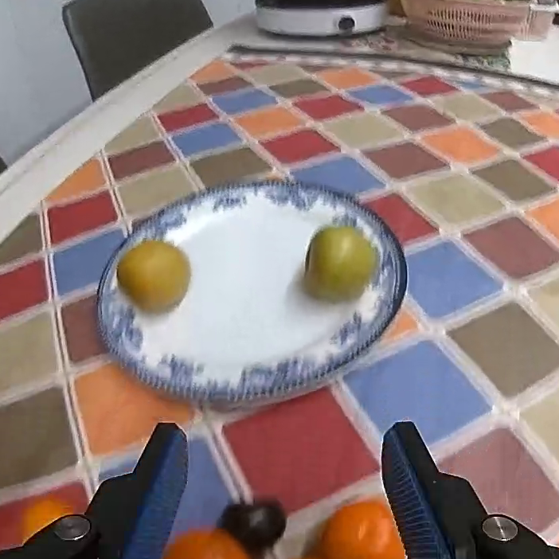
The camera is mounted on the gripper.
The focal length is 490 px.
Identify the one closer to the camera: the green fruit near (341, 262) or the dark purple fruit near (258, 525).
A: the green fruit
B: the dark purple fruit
B: the dark purple fruit
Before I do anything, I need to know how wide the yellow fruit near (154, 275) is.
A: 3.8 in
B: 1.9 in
B: 1.9 in
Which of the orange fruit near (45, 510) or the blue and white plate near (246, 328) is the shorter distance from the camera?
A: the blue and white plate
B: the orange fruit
B: the orange fruit
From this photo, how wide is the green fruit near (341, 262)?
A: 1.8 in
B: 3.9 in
A: 1.8 in
